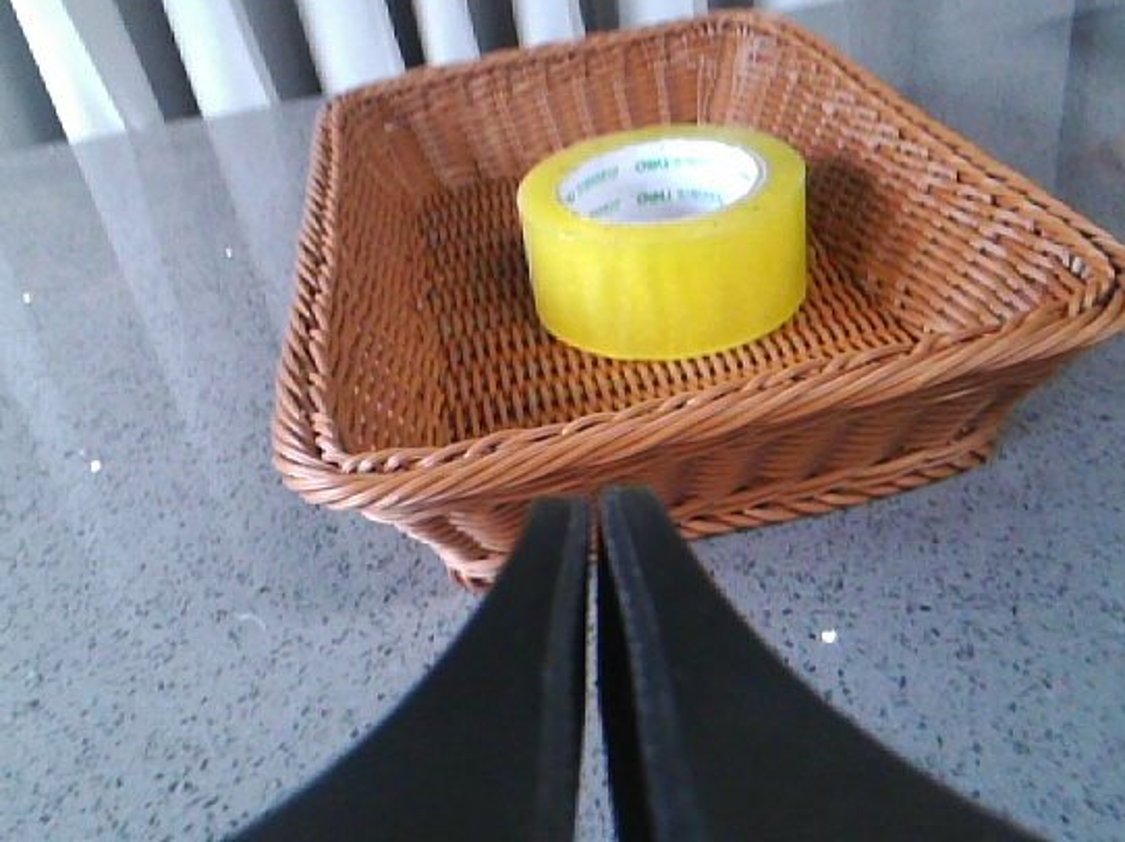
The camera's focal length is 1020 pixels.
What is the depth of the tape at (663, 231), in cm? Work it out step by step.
True size ≈ 10.2 cm
Edges: (526, 241), (804, 241)
Apparent size = 804 − 526 = 278 px
Depth = focal length × true size / apparent size = 1020 × 10.2 / 278 = 37.4 cm
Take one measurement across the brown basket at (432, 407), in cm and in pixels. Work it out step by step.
True size ≈ 23.9 cm
Edges: (280, 363), (1051, 198)
Apparent size = √((1051 − 280)² + (363 − 198)²) = 788 px
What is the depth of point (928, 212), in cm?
36.8
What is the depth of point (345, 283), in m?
0.35
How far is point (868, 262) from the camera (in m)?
0.39
